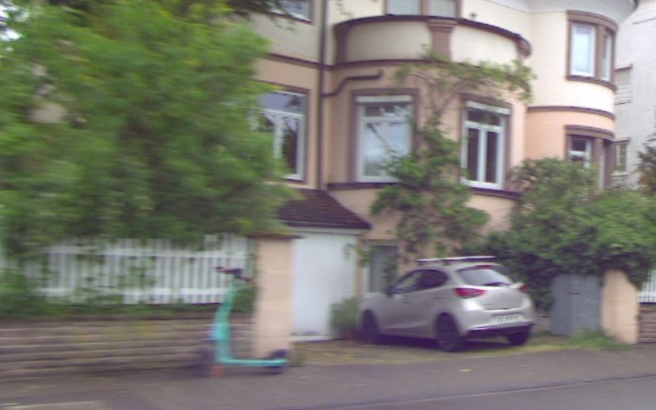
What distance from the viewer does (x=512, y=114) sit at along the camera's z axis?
18324mm

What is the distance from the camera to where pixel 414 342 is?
12.8 meters

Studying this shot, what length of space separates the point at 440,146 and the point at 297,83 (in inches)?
144

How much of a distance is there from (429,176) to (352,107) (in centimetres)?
258

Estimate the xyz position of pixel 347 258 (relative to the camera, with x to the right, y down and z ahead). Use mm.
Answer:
(477, 1134, 17499)

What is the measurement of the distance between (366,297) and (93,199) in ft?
24.4

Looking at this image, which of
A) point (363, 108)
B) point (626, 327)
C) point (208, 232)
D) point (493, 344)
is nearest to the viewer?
point (208, 232)

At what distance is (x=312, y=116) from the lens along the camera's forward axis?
18317 millimetres

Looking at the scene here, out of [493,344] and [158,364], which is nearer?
[158,364]

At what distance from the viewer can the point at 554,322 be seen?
14.5 m

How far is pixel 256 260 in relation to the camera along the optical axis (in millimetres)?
10004

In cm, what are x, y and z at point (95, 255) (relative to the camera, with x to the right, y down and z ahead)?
(-249, 54, 918)

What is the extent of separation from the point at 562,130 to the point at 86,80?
1517 centimetres

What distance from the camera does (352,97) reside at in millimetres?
17848

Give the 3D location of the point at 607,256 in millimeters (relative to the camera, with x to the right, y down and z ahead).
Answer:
(4930, 851, 13303)

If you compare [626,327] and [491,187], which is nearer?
[626,327]

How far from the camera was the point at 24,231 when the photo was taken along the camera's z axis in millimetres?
8704

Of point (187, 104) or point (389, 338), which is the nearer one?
point (187, 104)

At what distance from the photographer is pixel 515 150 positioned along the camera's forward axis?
18.6 metres

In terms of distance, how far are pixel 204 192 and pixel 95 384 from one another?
255 centimetres

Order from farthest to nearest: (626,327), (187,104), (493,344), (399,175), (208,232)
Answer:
(399,175) → (626,327) → (493,344) → (208,232) → (187,104)

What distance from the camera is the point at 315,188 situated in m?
17.9

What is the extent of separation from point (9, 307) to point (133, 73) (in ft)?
8.58
